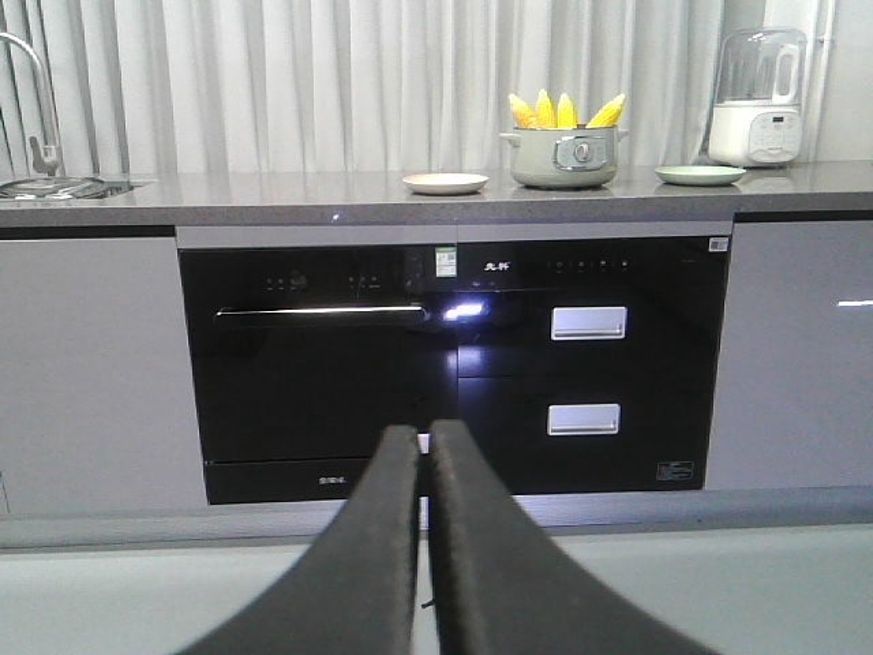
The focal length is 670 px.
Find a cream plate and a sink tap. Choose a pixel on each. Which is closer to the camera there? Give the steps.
Cream plate: pixel (444, 183), depth ~ 156.6 cm
Sink tap: pixel (49, 128), depth ~ 185.9 cm
Compare the depths: 156.6 < 185.9
Closer: cream plate
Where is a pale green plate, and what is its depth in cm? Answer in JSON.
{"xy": [699, 175], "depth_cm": 153.1}
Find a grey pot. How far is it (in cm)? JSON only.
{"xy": [562, 156], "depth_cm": 145.1}
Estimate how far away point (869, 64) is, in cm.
191.8
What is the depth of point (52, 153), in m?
1.84
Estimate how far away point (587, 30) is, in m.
1.86
